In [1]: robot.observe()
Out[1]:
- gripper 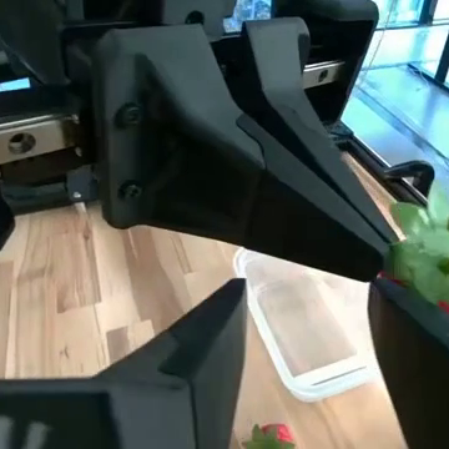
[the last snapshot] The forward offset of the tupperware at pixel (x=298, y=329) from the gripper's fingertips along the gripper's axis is 25.3 centimetres.
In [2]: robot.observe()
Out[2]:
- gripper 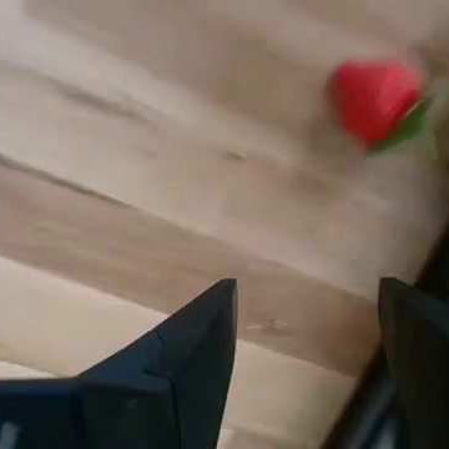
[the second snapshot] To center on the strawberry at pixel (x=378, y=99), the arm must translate right.
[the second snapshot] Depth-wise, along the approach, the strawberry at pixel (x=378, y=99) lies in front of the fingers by 6.2 centimetres.
